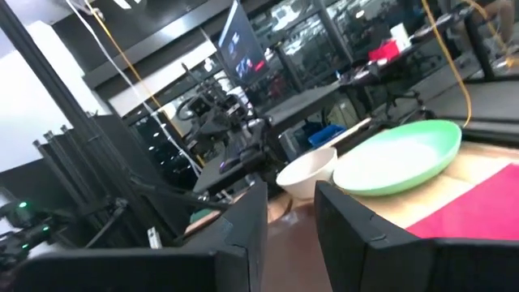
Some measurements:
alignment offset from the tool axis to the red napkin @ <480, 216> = right: 25.6 centimetres, down: 13.8 centimetres
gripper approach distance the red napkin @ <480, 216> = 17.7 centimetres
